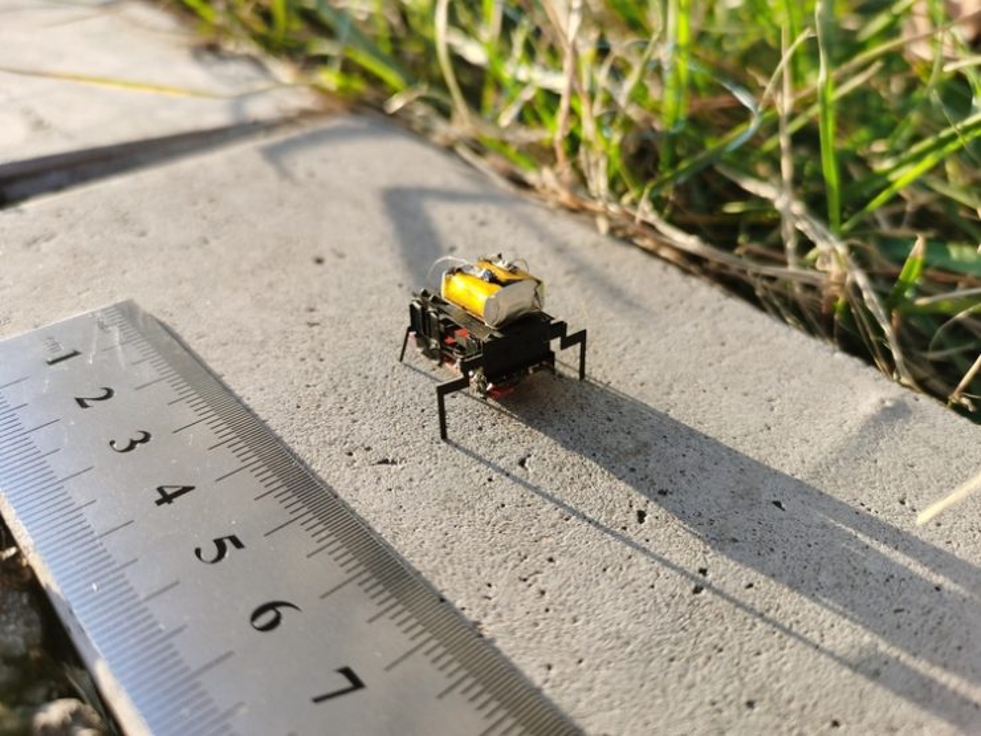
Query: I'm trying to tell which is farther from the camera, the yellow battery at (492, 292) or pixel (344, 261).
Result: Pixel (344, 261) lies farther out.
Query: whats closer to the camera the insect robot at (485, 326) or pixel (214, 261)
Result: The nearer one is the insect robot at (485, 326).
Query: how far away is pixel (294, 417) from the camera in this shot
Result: The camera is 15.6 cm from pixel (294, 417).
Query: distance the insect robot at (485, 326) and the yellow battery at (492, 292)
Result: Somewhere around 0.5 cm.
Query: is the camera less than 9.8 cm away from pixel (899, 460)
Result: no
